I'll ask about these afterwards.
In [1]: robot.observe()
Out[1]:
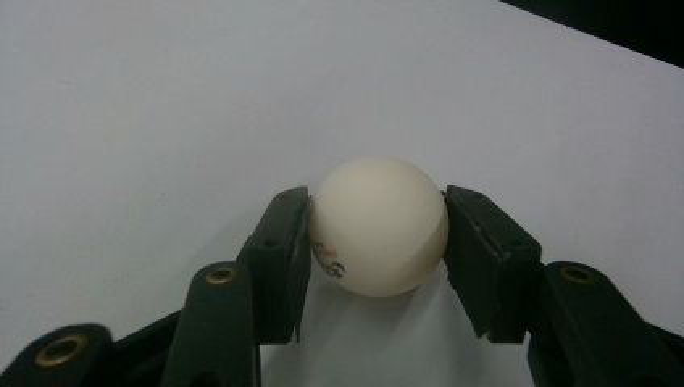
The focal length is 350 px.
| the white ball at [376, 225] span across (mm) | 33 |
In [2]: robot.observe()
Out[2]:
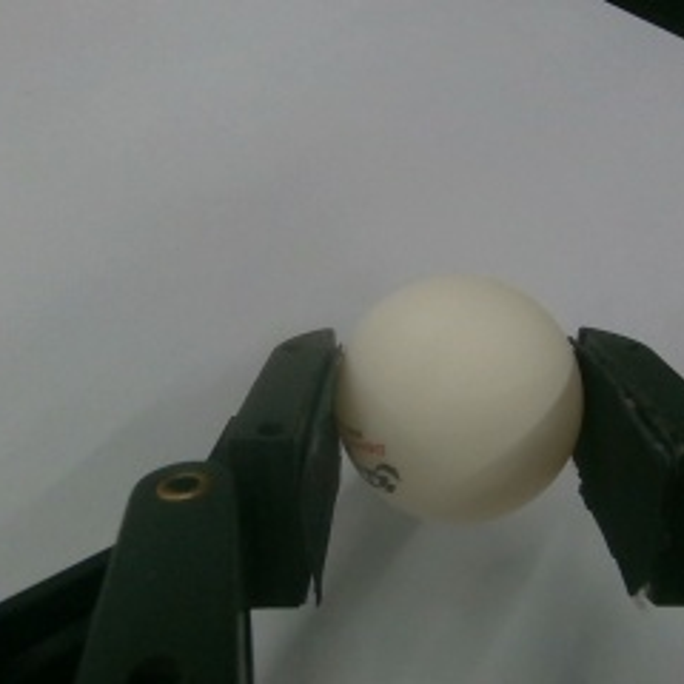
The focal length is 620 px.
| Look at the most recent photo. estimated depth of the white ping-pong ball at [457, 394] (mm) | 72 |
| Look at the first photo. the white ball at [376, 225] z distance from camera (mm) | 74 |
